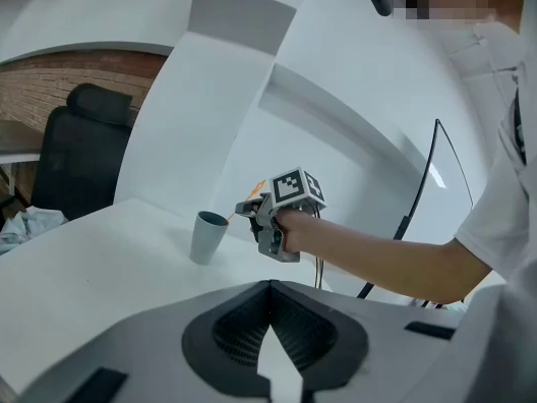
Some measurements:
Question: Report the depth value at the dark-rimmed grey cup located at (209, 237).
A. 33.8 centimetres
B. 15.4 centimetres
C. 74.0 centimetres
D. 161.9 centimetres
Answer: A

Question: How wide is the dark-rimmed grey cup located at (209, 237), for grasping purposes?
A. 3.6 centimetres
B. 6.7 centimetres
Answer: B

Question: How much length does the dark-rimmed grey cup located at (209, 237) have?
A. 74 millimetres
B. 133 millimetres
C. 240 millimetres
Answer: B

